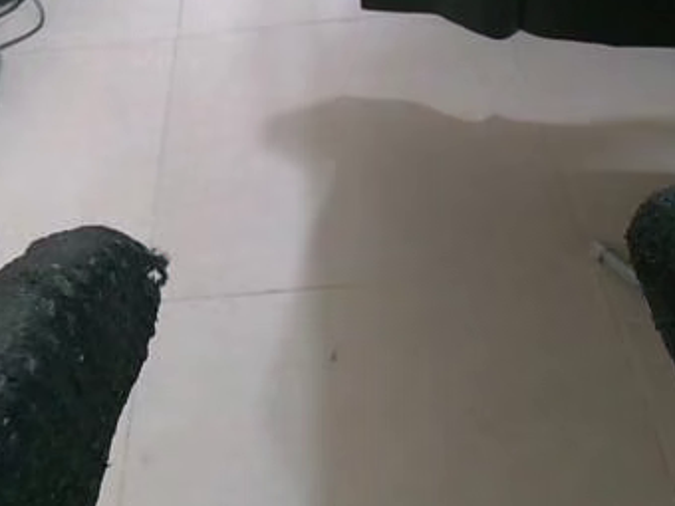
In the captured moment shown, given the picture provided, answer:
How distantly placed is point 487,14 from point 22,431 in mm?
908

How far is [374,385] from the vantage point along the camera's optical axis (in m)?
0.92

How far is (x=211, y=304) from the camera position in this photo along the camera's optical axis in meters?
0.99

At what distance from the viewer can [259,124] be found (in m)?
1.19

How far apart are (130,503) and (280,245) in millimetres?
353

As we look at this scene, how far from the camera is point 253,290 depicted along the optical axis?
3.289ft

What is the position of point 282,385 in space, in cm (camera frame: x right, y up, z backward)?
(-6.2, -14.9, -92.6)

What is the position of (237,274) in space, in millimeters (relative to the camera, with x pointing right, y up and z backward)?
(-126, -28, -1018)

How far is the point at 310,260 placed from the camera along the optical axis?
1026mm

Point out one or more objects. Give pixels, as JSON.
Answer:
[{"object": "floor", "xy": [360, 225]}]

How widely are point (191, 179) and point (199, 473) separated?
42.0 centimetres

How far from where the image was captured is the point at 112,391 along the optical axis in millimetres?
87

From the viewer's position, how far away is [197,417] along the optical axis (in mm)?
912

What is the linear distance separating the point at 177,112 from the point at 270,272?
349 mm

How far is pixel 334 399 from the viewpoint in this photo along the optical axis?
2.992 feet
